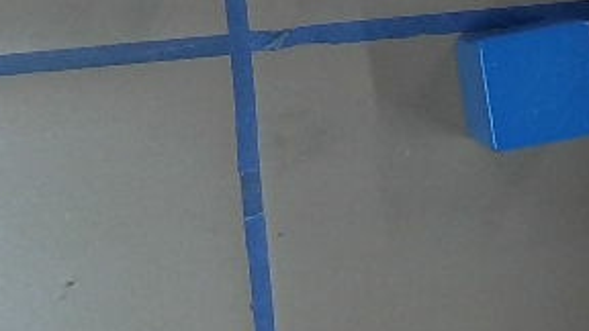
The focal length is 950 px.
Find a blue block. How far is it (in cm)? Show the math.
Position in the image: (532, 90)
Edges: (524, 30), (539, 143)
Size in pixels = sqrt((539 - 524)^2 + (143 - 30)^2) = 114 px
Real size ≈ 4.9 cm
Depth = focal length * real size / size in pixels = 950 * 4.9 / 114 = 40.8 cm
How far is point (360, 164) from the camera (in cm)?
46.1
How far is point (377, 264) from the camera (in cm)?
47.0
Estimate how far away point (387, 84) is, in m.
0.454
